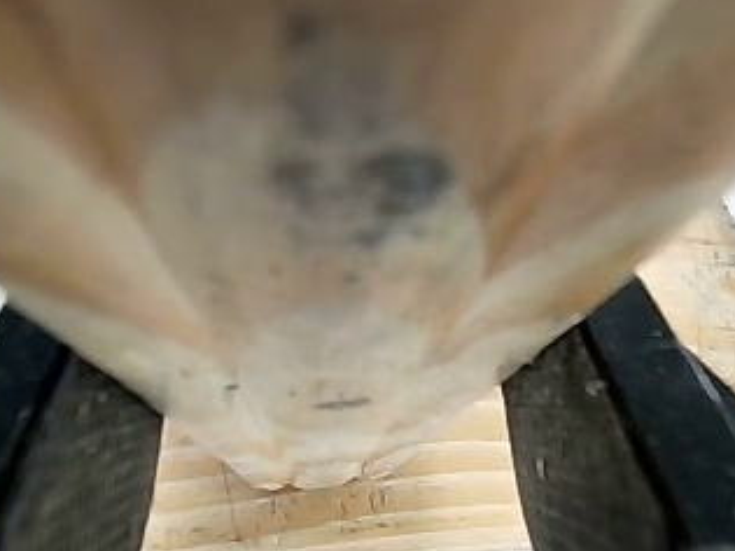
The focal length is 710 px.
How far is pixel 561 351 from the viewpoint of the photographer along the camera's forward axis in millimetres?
73

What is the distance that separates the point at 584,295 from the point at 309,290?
2.6 cm

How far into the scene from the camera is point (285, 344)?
6.5 centimetres

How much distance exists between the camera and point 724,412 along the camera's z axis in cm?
6.5

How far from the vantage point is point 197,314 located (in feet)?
0.202

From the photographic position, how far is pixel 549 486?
76 millimetres

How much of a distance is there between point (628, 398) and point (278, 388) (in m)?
0.033

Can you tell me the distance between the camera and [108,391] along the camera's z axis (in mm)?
69

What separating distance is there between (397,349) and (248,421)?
2.3cm

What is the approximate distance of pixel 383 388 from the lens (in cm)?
7.4

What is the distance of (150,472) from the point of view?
81mm

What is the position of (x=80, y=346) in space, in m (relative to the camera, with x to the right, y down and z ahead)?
(-0.027, 0.007, 0.065)

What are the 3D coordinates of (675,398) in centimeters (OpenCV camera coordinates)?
(2.7, 1.1, 6.5)

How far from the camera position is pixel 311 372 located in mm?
69

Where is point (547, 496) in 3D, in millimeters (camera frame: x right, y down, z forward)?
(18, 23, 77)
